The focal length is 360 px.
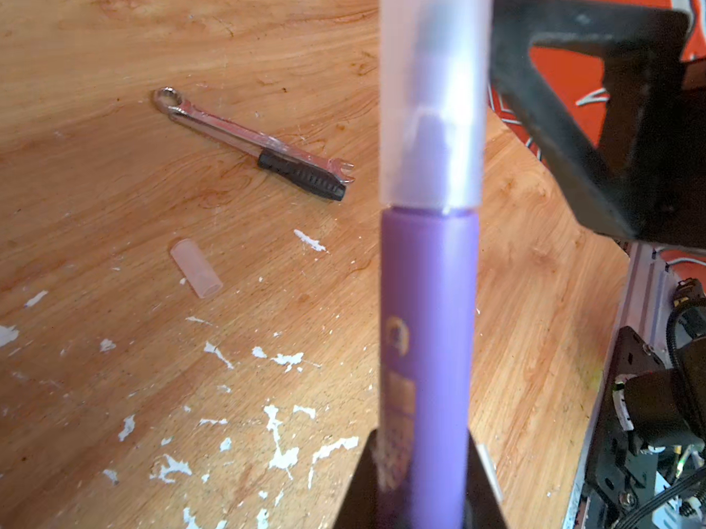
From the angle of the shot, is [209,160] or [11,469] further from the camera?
[209,160]

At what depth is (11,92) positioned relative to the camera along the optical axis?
0.273 m

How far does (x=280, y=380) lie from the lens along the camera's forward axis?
0.250 meters

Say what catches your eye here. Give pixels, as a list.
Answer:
- clear cap (436,77)

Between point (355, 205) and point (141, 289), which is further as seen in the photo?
point (355, 205)

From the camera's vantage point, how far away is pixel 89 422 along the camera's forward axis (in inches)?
8.41

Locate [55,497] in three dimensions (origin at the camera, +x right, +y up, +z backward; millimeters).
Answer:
(-136, -101, -199)

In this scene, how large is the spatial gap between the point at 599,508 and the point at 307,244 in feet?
1.073

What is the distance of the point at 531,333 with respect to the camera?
0.341m

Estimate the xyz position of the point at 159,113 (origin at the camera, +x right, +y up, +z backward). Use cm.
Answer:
(-14.9, 11.3, -30.5)

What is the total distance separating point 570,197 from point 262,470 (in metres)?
0.217

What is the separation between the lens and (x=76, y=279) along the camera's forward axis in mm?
239

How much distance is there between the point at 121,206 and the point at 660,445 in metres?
0.491

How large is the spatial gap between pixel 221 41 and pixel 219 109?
3.36 inches

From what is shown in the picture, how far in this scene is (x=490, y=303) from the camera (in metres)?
0.340

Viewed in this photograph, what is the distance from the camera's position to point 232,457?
0.738ft

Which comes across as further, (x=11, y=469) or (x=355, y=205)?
(x=355, y=205)

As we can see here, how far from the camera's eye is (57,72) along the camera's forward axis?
0.290 meters
